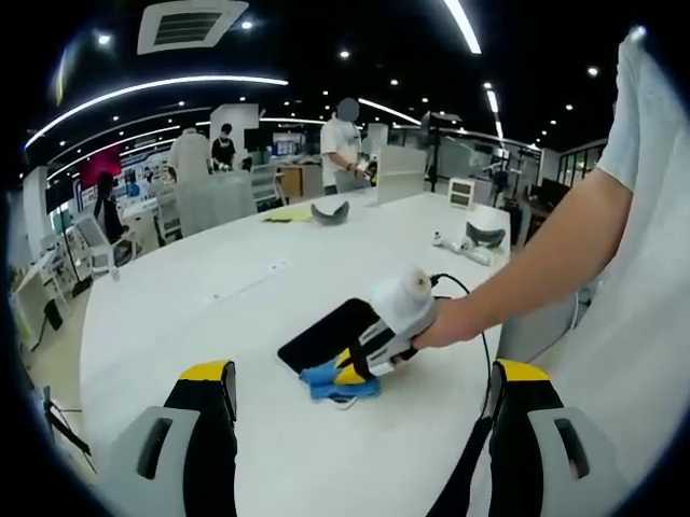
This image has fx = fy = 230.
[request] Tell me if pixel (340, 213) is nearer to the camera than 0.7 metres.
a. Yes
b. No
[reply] b. No
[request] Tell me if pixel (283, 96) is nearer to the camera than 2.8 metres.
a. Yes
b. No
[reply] b. No
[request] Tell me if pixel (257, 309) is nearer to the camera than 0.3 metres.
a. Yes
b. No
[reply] b. No
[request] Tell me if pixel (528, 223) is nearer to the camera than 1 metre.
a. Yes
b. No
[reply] b. No
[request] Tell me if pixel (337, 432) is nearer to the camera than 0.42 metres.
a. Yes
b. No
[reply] a. Yes
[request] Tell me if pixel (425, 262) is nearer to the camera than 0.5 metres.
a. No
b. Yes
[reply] a. No
